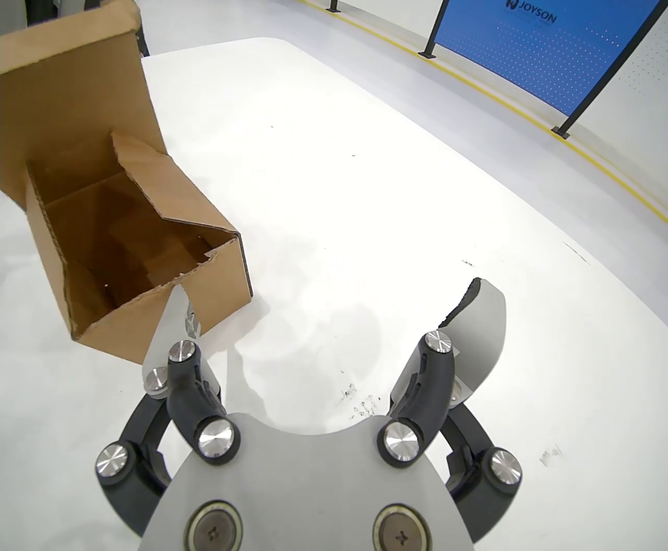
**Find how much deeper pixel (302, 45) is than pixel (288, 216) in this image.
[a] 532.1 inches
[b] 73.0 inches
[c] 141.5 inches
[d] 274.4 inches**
b

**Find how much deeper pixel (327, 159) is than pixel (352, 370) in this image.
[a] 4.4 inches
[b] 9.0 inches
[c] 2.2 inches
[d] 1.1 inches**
a

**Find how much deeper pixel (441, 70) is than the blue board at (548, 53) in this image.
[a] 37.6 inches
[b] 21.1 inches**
b

